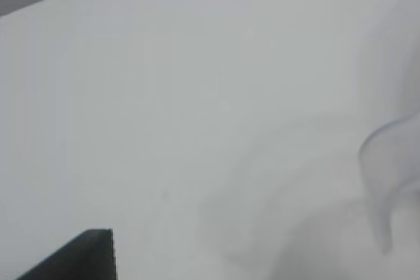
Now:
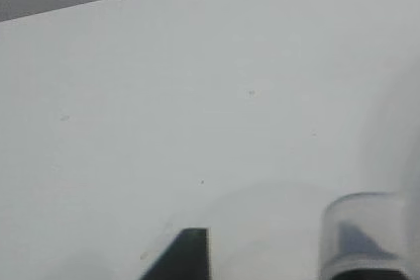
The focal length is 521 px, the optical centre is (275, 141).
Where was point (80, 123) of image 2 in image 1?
[93, 92]
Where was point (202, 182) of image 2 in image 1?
[212, 127]
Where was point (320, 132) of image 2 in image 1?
[319, 65]
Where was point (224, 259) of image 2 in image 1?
[240, 190]
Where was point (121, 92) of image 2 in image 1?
[127, 58]
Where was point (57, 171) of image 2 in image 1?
[77, 137]
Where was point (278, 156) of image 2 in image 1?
[280, 93]
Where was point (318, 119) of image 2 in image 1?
[316, 54]
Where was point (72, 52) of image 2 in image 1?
[76, 29]
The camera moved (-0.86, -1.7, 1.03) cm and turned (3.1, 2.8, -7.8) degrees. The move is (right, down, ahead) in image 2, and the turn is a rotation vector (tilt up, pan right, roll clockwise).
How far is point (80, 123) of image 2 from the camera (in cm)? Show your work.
Match in image 1: (93, 92)
Lens distortion: small
With the camera's turn undone = (93, 92) rotated by (-3.1, -2.8, 7.8) degrees = (72, 93)
Disparity in y = 93 − 123 = -30 px
Pixels from centre = 93 − 141 = -48 px
Depth = (focal length × move down − pixels from centre × move ahead) ÷ disparity = (521 × (-1.7) − (-48) × 1.03) ÷ (-30) = (-885.7 − (-49.44)) ÷ (-30) = -836.26 ÷ (-30) = 27.9 cm
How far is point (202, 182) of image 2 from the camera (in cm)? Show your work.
Match in image 1: (212, 127)
Lens distortion: small
With the camera's turn undone = (212, 127) rotated by (-3.1, -2.8, 7.8) degrees = (187, 145)
Disparity in y = 145 − 182 = -37 px
Pixels from centre = 145 − 141 = 4 px
Depth = (focal length × move down − pixels from centre × move ahead) ÷ disparity = (521 × (-1.7) − 4 × 1.03) ÷ (-37) = (-885.7 − 4.12) ÷ (-37) = -889.82 ÷ (-37) = 24.0 cm
